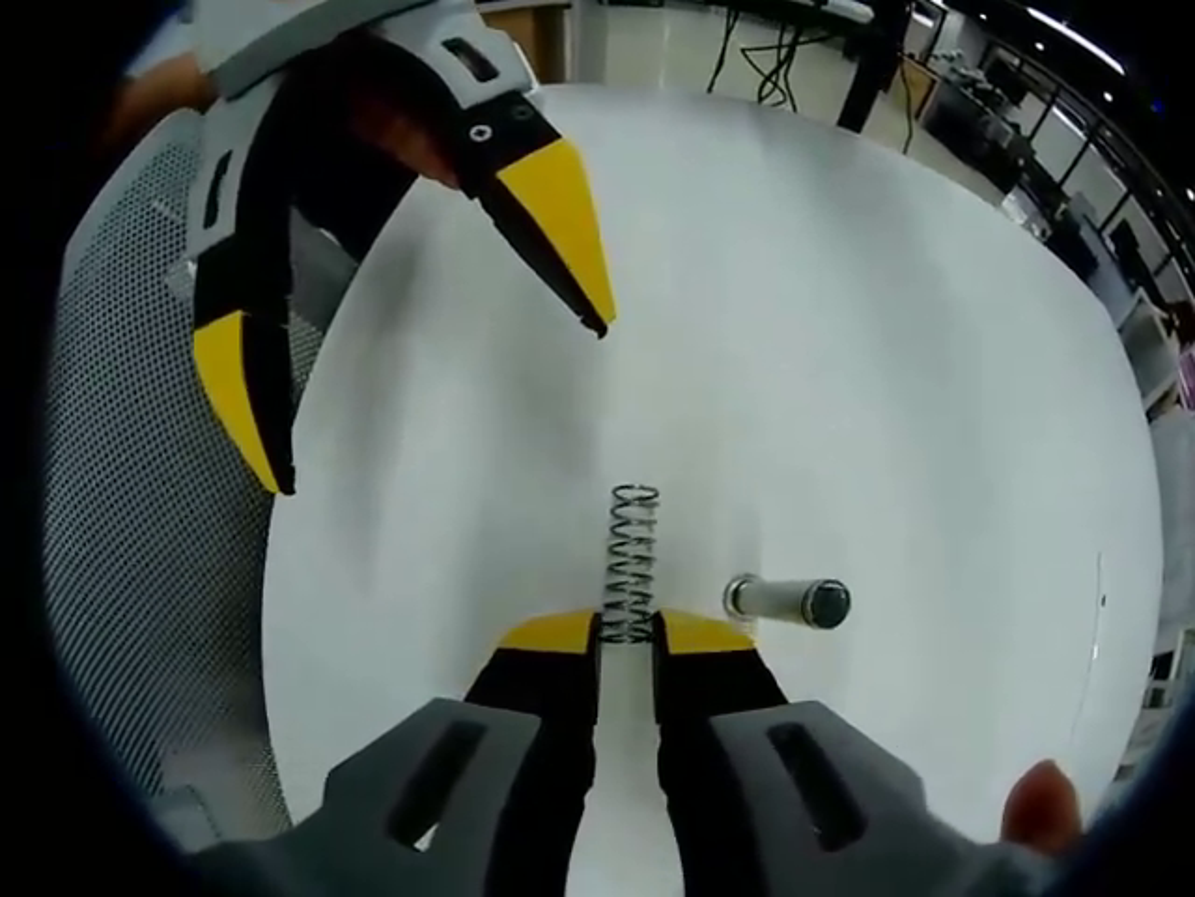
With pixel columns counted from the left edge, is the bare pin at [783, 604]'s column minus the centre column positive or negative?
Positive
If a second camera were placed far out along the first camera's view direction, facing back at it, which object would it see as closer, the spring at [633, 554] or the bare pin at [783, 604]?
The spring
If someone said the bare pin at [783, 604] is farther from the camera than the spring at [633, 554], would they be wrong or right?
Wrong
